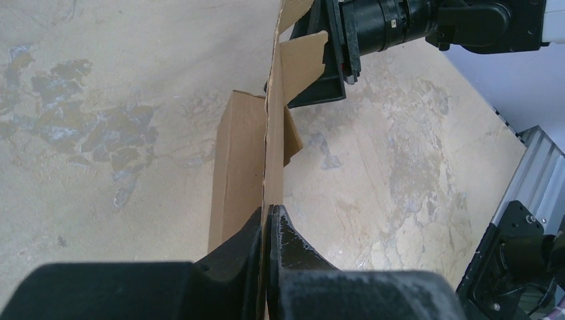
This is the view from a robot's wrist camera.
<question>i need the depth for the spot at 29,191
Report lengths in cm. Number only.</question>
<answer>26.5</answer>
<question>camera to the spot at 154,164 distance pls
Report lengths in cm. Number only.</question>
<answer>31.0</answer>
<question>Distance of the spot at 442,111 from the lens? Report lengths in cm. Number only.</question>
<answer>49.4</answer>
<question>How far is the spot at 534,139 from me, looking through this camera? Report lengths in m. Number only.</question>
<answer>0.555</answer>
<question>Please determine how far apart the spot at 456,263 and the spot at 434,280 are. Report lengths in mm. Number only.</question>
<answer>454</answer>
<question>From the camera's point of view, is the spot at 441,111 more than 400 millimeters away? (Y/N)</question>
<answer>Y</answer>
